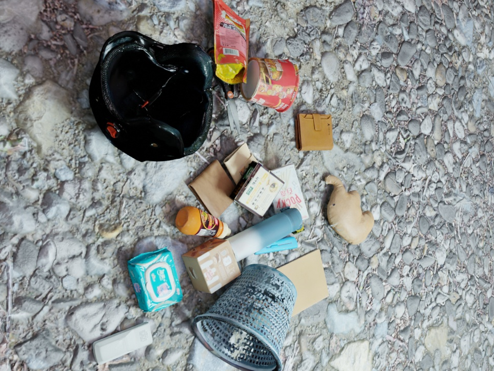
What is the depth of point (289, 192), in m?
1.260
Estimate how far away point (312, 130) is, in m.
1.351
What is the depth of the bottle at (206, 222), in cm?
112.4
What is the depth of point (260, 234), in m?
1.167
